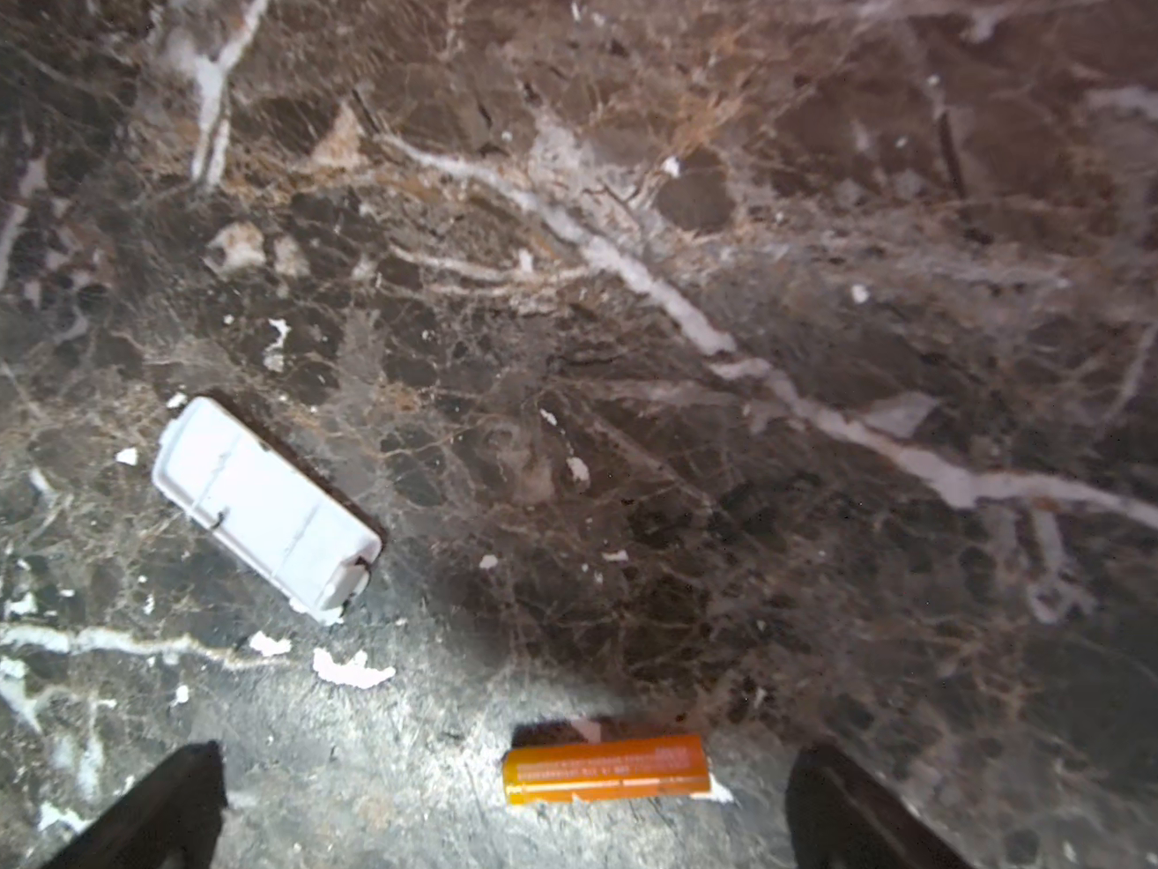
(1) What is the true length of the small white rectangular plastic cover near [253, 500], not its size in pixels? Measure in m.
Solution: 0.064
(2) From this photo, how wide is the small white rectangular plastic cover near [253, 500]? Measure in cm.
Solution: 2.6
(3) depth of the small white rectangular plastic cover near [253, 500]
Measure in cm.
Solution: 14.7
